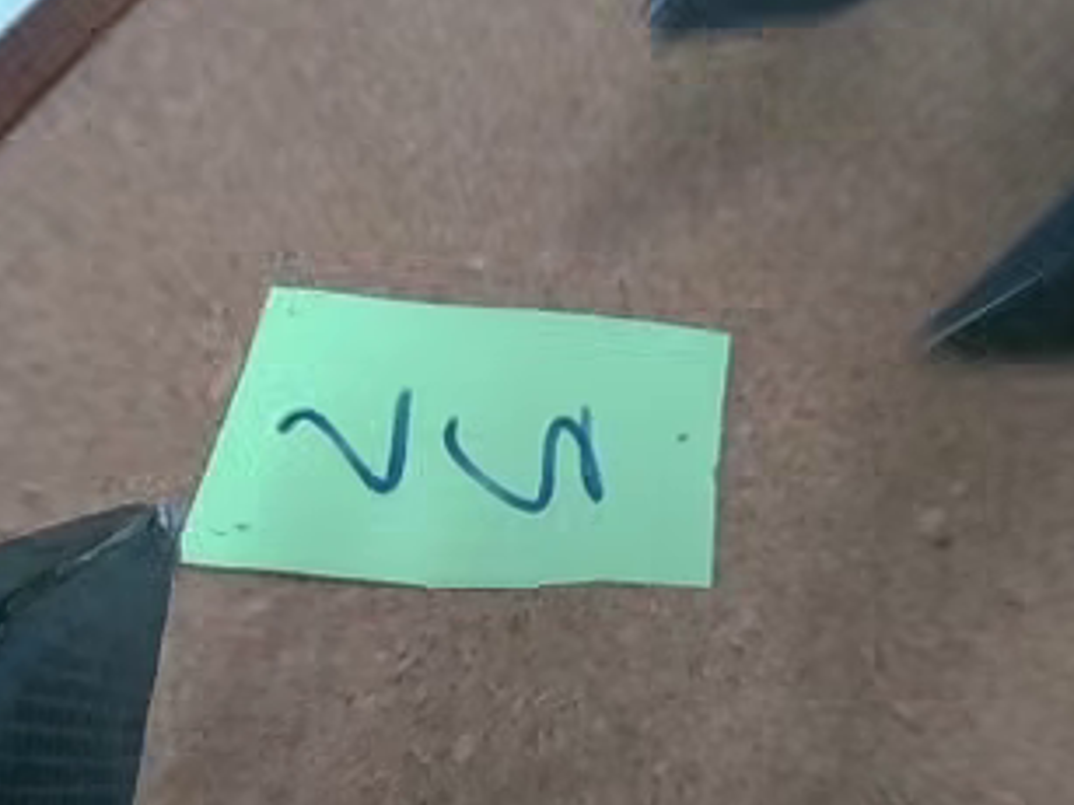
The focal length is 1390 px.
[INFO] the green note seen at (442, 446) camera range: 20.9 centimeters
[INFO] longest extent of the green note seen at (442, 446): 7.5 centimeters
